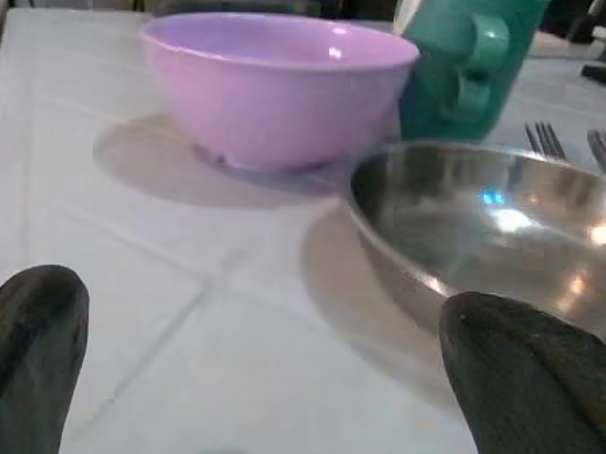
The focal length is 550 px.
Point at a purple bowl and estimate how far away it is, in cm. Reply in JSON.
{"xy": [273, 92], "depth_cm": 23.4}
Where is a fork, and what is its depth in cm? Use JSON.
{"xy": [546, 143], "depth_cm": 34.7}
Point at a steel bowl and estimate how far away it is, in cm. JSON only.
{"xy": [536, 230], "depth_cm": 24.1}
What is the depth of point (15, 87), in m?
0.388
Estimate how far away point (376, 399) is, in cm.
15.9
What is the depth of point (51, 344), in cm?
8.0
